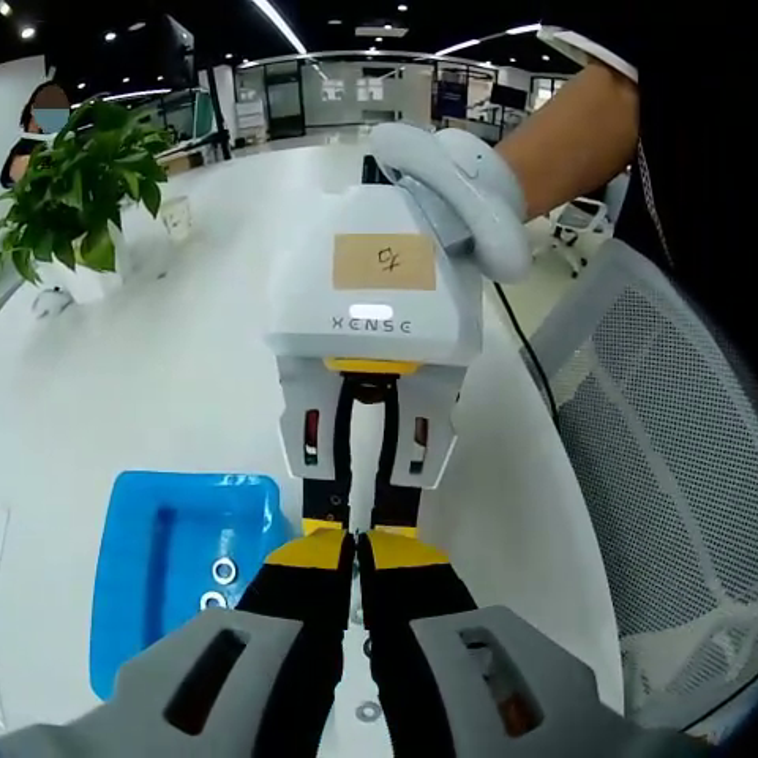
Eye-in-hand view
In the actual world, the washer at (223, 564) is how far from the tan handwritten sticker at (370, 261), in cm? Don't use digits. Twenty-two centimetres.
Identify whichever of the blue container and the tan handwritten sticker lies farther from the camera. The blue container.
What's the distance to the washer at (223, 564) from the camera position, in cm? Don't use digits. Nineteen centimetres.
